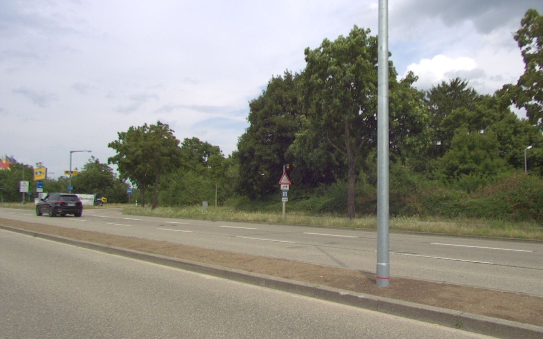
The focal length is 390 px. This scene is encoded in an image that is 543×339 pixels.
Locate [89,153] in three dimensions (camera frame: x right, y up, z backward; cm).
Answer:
(-2552, 208, -5844)

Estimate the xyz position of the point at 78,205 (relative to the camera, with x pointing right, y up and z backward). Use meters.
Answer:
(-13.65, -2.57, -29.46)

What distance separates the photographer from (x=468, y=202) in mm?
22541

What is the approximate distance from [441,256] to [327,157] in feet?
55.7

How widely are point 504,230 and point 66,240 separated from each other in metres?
15.7

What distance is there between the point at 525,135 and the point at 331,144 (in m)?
26.5

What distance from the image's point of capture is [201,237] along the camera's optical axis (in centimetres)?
1555

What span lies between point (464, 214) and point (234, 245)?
622 inches

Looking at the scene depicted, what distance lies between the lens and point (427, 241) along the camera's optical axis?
1419cm

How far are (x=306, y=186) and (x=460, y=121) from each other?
2145 centimetres

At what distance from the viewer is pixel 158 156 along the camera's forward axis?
41.2 meters

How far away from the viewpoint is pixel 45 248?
12064 mm

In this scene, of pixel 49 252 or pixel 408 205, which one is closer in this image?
pixel 49 252

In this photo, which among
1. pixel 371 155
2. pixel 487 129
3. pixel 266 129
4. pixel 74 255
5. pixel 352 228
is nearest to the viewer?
pixel 74 255

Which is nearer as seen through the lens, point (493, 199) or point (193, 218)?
point (493, 199)

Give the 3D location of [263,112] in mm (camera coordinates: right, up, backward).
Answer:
(-577, 4670, -33489)

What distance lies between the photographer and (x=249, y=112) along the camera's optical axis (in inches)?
1459

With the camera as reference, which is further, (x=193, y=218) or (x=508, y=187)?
(x=193, y=218)

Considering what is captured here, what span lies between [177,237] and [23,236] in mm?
5802

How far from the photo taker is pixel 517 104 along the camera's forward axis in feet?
52.9

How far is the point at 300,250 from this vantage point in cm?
1101

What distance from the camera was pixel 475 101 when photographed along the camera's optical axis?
44.0m

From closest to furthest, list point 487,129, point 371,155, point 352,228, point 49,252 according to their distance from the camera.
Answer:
1. point 49,252
2. point 352,228
3. point 371,155
4. point 487,129
